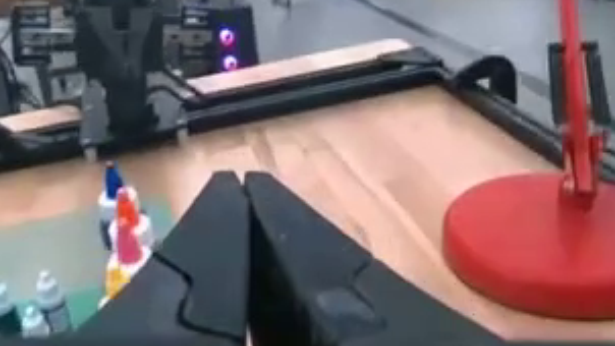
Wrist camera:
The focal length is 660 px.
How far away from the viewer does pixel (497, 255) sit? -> 481 mm.
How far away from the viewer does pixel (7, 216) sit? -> 626 mm.
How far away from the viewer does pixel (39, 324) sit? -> 422 mm.
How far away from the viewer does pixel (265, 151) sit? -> 713 mm.
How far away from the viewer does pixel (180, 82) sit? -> 818 mm.
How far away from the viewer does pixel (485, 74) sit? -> 784 mm.
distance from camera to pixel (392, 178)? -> 643 mm.
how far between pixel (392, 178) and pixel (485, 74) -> 217 mm.
